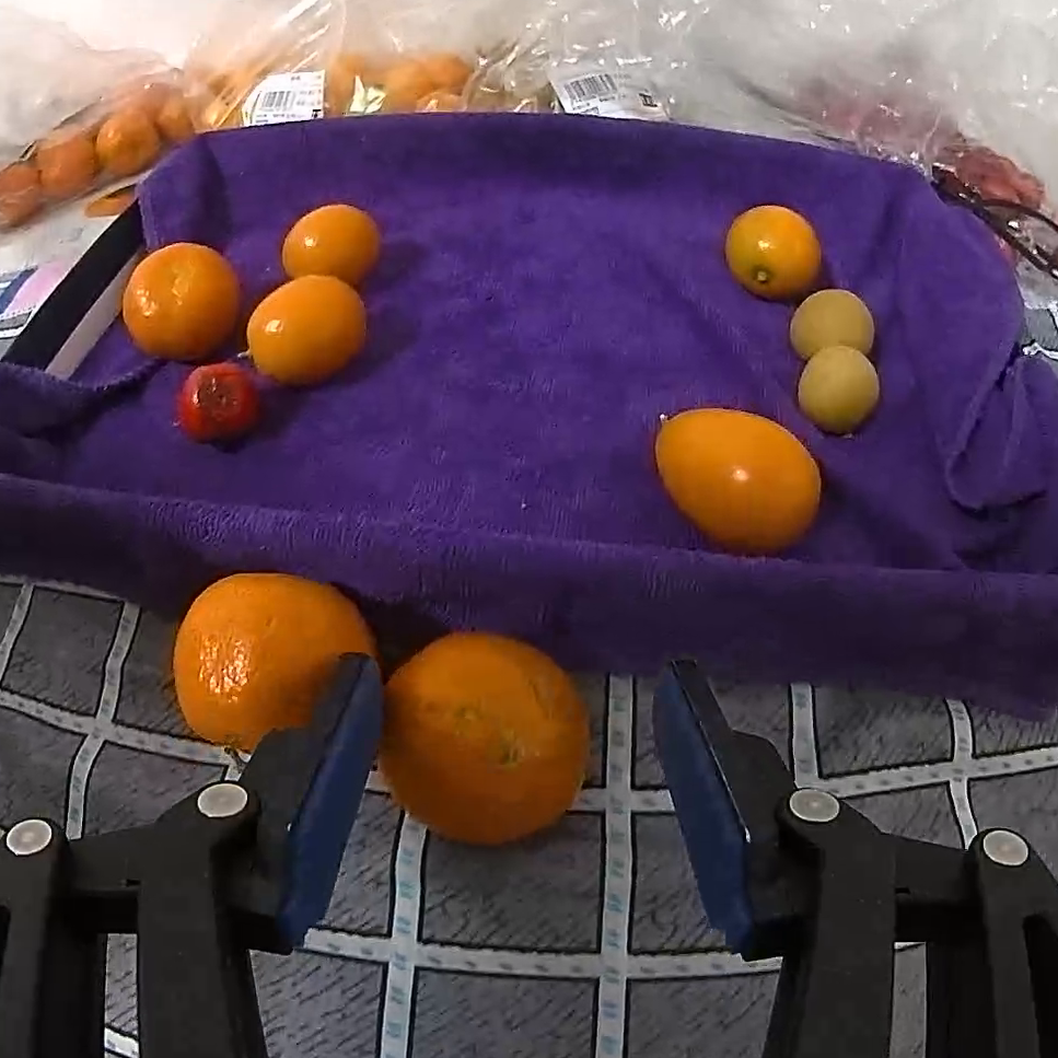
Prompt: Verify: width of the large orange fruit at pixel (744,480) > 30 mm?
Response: yes

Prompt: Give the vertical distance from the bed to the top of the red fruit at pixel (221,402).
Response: 25 mm

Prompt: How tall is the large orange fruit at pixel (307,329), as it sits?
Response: 29 mm

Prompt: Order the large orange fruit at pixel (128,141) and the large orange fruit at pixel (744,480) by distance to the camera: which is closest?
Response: the large orange fruit at pixel (744,480)

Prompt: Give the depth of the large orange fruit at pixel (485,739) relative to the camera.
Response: 113 mm

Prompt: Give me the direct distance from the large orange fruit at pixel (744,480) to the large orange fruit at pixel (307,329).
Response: 124 mm

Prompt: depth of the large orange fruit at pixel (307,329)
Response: 182 mm

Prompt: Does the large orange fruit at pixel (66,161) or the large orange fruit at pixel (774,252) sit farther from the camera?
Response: the large orange fruit at pixel (66,161)

